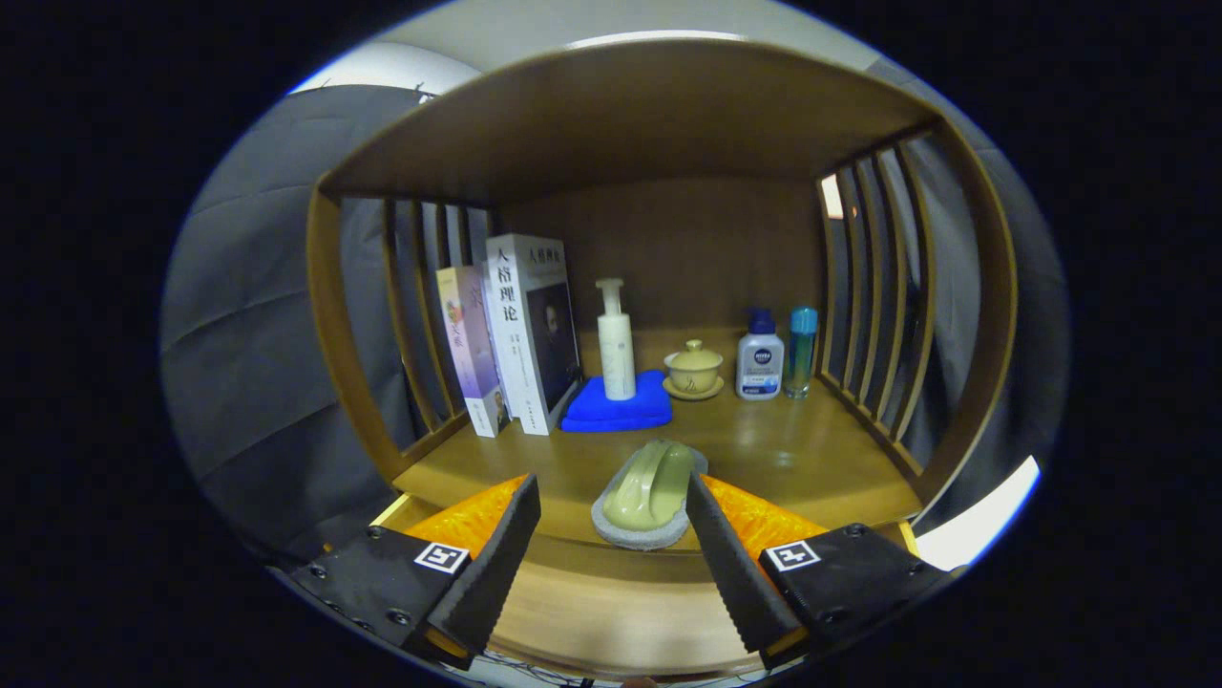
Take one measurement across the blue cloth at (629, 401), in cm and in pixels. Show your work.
Physical size ≈ 12.8 cm
Endpoints: (568, 408), (668, 397)
Apparent size = √((668 − 568)² + (408 − 397)²) = 101 px
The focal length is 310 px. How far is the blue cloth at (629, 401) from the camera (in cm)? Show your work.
Distance from the camera = focal length × physical size ÷ apparent size = 310 × 12.8 ÷ 101 = 39.3 cm
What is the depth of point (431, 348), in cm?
34.7
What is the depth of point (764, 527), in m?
0.09
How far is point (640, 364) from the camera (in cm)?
51.3
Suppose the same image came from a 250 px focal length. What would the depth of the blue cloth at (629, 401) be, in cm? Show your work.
Distance from the camera = focal length × physical size ÷ apparent size = 250 × 12.8 ÷ 101 = 31.7 cm
